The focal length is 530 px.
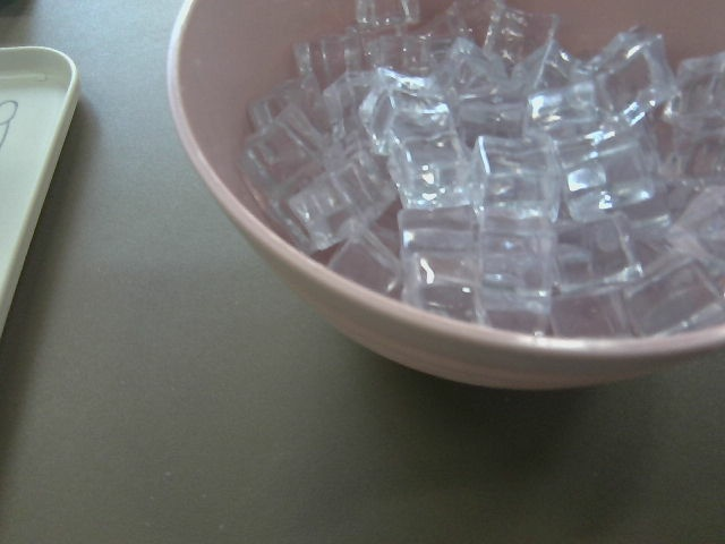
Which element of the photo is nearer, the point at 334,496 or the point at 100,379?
the point at 334,496

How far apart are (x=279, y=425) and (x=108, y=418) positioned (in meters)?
0.07

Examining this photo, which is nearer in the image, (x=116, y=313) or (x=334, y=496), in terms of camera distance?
(x=334, y=496)

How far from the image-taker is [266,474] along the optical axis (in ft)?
0.61

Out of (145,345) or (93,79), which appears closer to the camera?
(145,345)

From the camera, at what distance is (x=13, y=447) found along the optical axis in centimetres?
19.6

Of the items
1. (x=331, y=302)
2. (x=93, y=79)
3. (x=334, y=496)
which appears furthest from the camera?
(x=93, y=79)

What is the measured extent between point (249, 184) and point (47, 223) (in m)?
0.13

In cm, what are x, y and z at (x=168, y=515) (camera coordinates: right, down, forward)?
(-6.7, 8.2, 18.0)

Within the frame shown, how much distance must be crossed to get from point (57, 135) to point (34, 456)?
0.17m

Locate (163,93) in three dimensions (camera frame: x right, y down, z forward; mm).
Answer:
(-114, -104, 300)

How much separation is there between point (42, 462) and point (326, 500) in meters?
0.11

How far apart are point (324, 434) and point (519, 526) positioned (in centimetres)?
7.2

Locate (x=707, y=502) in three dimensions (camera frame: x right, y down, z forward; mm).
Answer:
(112, 74, 170)

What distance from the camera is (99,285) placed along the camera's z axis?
0.23 m

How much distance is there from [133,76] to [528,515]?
0.31 metres

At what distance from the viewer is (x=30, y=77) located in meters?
0.31

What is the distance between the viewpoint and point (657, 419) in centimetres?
18.5

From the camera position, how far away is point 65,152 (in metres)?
0.28

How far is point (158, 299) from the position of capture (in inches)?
8.93

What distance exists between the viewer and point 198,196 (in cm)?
25.7

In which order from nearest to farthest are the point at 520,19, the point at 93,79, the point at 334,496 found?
1. the point at 334,496
2. the point at 520,19
3. the point at 93,79

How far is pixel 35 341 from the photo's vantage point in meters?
0.22
